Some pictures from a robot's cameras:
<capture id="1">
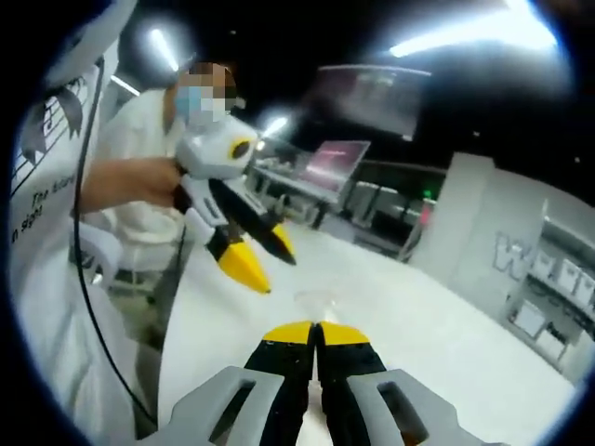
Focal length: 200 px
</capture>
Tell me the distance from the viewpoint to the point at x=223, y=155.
17.0 cm
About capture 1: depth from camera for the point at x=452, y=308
53.2 cm
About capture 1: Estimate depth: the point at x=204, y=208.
16.2 cm
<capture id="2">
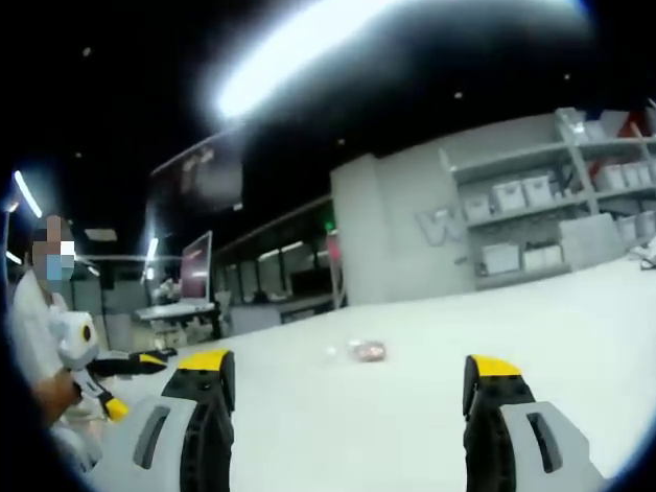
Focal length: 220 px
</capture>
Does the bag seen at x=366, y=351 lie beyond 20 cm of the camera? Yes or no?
yes
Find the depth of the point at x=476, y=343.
32.5 cm
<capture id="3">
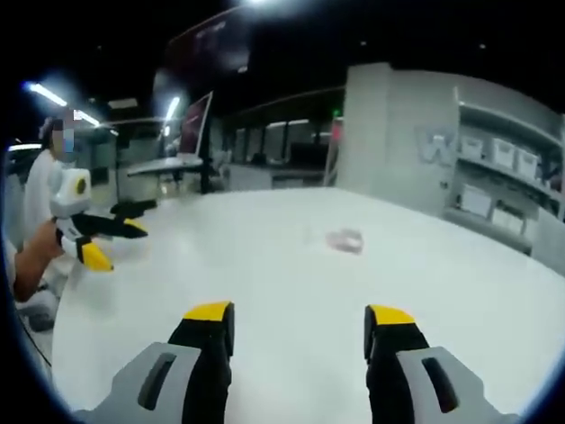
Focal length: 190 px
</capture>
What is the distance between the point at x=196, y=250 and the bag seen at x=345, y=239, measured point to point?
31.8 cm
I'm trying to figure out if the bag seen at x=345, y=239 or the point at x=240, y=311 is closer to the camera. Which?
the point at x=240, y=311
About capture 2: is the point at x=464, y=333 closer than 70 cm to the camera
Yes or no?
yes
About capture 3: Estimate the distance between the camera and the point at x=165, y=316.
16.9 cm
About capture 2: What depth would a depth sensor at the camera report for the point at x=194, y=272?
74.3 cm
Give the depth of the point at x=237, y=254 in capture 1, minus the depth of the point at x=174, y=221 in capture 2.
-61.2 cm
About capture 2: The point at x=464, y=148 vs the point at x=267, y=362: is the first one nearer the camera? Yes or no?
no
